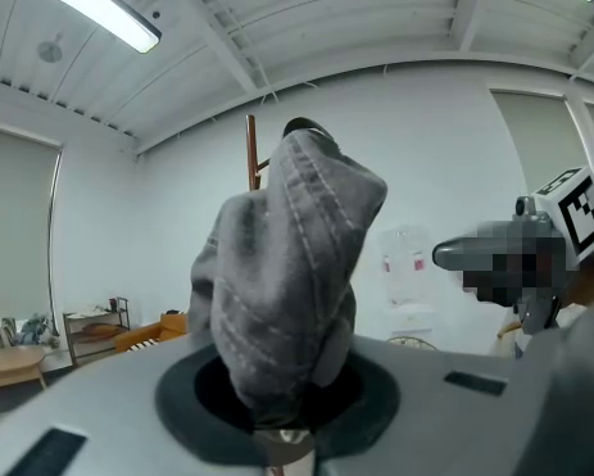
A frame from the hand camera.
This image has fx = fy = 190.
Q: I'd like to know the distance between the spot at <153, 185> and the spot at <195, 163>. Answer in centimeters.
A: 78.2
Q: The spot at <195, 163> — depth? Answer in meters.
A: 1.879
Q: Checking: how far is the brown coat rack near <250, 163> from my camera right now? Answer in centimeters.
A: 57.7
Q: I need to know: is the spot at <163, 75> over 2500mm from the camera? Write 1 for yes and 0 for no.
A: 0
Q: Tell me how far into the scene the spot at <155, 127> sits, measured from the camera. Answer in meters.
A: 1.860
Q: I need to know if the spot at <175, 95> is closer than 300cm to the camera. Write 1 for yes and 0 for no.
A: 1
